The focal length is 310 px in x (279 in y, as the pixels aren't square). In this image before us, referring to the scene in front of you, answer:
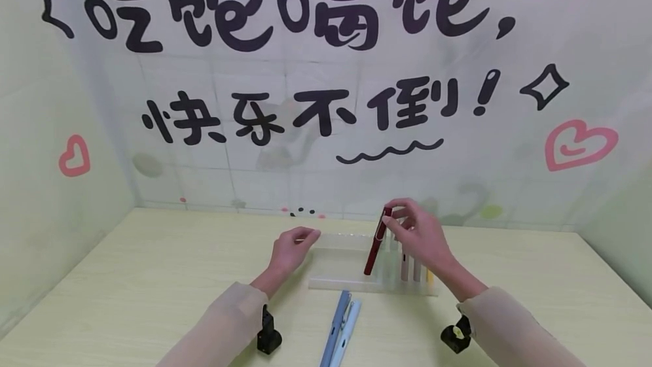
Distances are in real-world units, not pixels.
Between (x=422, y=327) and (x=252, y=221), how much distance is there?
399mm

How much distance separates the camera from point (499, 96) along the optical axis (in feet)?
1.725

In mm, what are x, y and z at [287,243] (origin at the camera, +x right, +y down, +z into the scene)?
(-64, 109, 518)

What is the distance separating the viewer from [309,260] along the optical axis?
606 mm

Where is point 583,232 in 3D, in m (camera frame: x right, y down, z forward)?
(0.551, 0.116, 0.680)

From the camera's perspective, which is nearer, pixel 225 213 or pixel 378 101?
pixel 378 101

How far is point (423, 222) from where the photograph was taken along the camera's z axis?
1.435ft

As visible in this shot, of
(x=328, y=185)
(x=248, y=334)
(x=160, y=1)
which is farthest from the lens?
(x=328, y=185)

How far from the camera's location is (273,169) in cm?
63.4

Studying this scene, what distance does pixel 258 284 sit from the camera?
1.477ft

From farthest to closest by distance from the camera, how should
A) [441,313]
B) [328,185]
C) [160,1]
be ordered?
[328,185]
[441,313]
[160,1]

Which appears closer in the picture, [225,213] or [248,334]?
[248,334]

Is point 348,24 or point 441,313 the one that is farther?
point 441,313

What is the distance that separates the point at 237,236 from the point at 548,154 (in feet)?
2.057

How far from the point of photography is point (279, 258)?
0.494 meters

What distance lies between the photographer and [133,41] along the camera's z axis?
1.587ft

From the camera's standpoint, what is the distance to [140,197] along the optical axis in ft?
2.352

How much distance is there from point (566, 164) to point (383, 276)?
42.4cm

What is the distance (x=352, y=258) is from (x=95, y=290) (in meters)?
0.444

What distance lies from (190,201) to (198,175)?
89mm

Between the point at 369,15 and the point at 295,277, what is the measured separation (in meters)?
0.489

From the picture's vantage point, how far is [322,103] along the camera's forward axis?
53.8 cm

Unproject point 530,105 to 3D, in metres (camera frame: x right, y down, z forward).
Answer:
(0.348, -0.147, 0.530)
